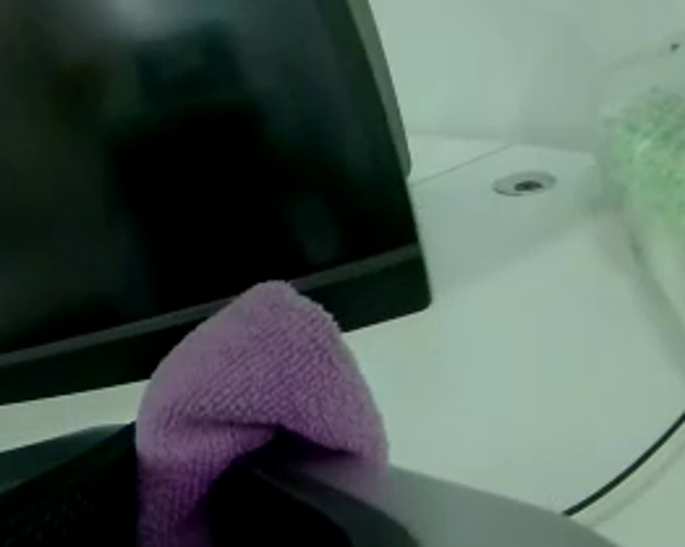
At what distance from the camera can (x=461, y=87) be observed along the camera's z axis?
71.5cm

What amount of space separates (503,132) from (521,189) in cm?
23.6

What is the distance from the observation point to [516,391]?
0.244 m

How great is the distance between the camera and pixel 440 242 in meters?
0.422

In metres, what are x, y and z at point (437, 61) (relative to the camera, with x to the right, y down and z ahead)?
(0.203, -0.390, 0.734)

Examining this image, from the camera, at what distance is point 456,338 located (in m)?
0.294

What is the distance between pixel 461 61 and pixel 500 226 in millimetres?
420

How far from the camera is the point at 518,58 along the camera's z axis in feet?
1.935

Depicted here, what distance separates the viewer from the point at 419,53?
2.507ft

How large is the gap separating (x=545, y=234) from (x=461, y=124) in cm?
43.4

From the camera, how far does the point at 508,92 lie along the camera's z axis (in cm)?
63.6

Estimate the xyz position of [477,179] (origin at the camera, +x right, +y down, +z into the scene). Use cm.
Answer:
(18.6, -12.2, 55.8)

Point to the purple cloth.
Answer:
[247, 406]

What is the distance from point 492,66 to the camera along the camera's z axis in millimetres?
636
